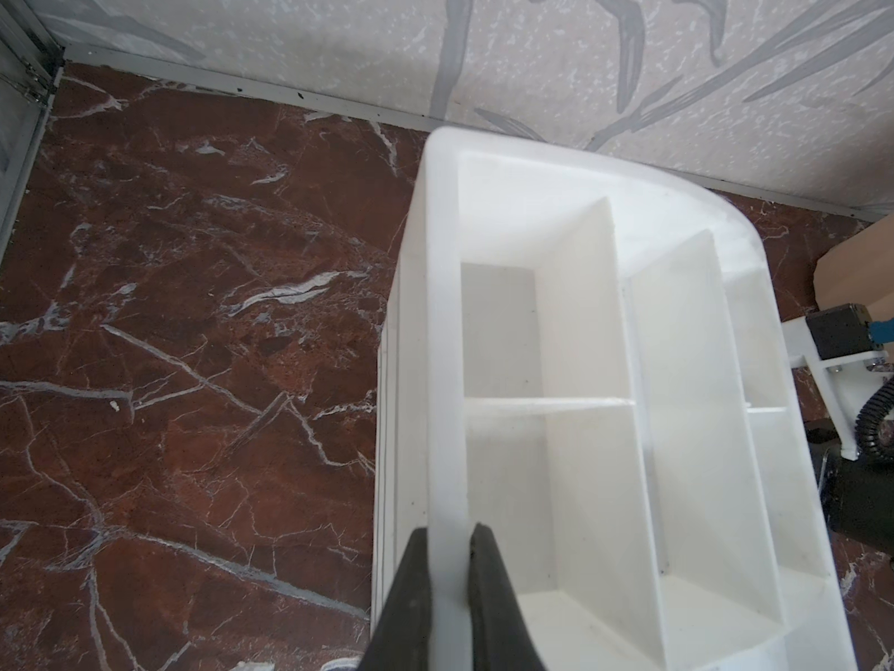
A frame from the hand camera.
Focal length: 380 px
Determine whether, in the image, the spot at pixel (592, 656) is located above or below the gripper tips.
below
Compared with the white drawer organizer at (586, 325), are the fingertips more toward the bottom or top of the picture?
bottom
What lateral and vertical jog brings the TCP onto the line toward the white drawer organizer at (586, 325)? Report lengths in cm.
right: 4.7 cm and up: 3.1 cm
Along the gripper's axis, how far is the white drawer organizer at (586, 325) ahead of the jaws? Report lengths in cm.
5.7 cm
